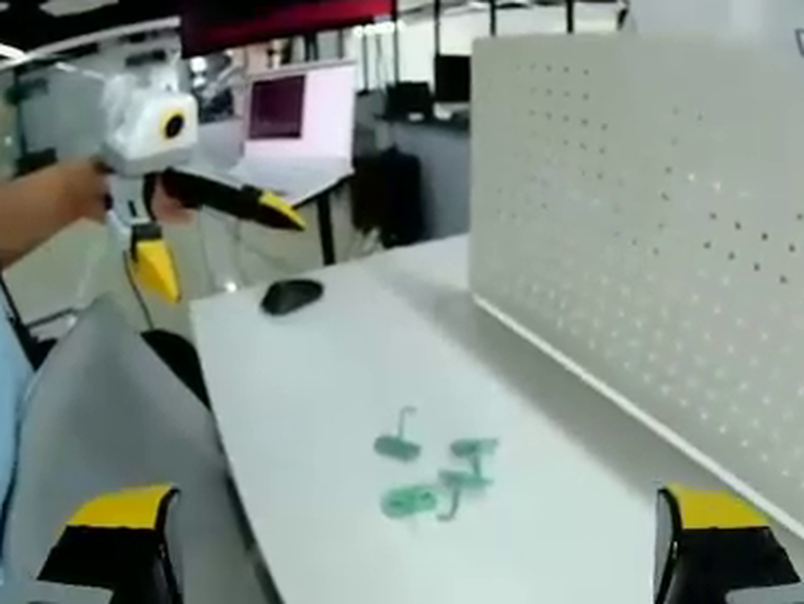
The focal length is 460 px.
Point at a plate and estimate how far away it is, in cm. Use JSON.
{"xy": [777, 266], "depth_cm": 27.1}
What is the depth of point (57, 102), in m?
3.763
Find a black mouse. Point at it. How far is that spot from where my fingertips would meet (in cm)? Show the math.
Where the fingertips would meet: pixel (456, 467), depth ≈ 12.8 cm
Black mouse: pixel (292, 296), depth ≈ 65.3 cm
Forward = object depth - fingertip depth = 65.3 - 12.8 = 52.5 cm
Right of the fingertips ≈ -19.6 cm
Down from the fingertips ≈ -3.3 cm
Distance = sqrt(forward^2 + right^2 + down^2) = sqrt(52.5^2 + (-19.6)^2 + (-3.3)^2) = 56.1 cm
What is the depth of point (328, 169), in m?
0.916
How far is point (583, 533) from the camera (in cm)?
31.4
